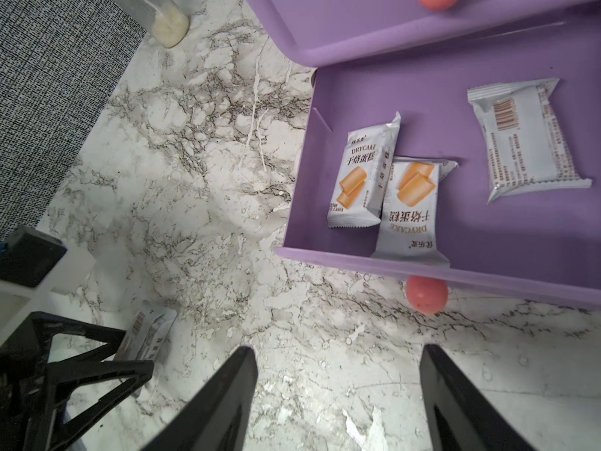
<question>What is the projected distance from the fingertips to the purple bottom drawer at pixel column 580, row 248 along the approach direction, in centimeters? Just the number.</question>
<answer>6.8</answer>
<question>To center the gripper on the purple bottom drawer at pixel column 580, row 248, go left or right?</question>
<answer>right</answer>
